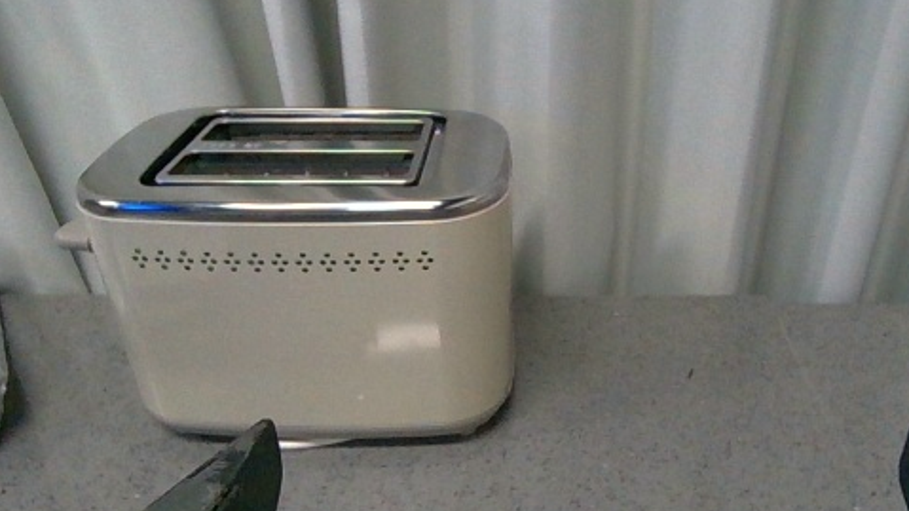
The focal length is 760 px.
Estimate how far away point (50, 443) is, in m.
0.50
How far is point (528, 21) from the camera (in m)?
0.56
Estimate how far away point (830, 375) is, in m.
0.56
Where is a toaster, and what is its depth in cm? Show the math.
Pixel: (308, 263)
Endpoints: (103, 274), (509, 274)
Size in pixels = 509 - 103 = 406 px
Real size ~ 23.4 cm
Distance from the camera = focal length * real size / size in pixels = 760 * 23.4 / 406 = 43.8 cm
